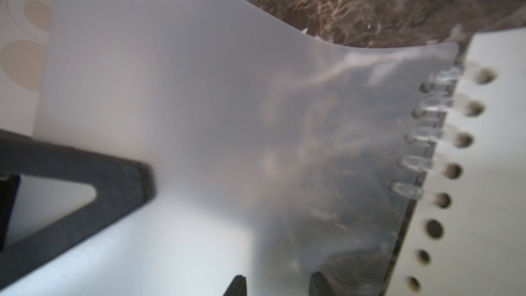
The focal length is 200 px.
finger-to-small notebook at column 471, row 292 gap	0.073 m
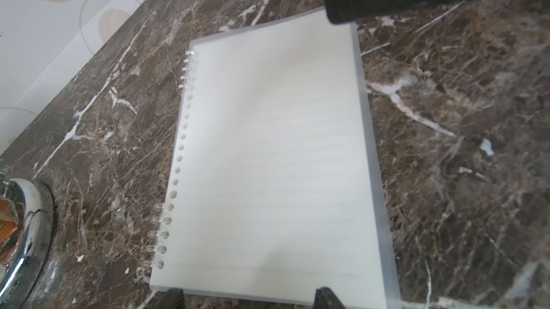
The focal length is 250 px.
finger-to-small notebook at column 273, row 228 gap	0.066 m
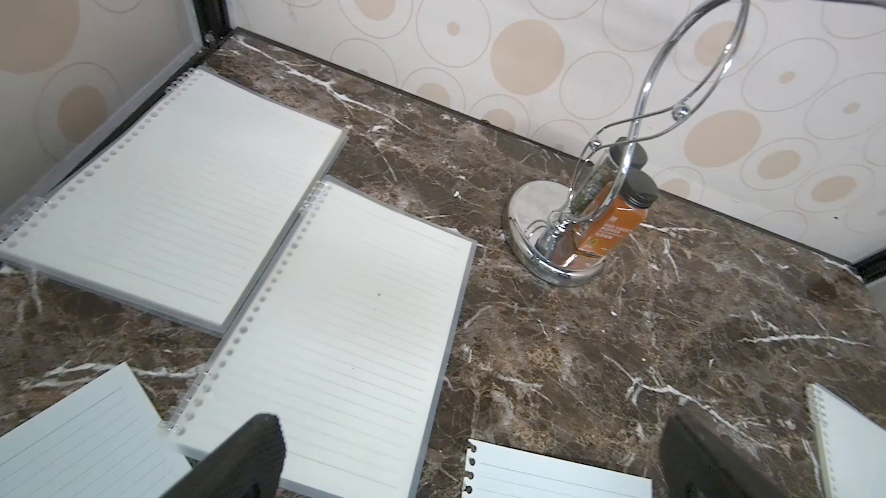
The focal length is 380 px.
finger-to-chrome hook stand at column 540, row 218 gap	0.404 m
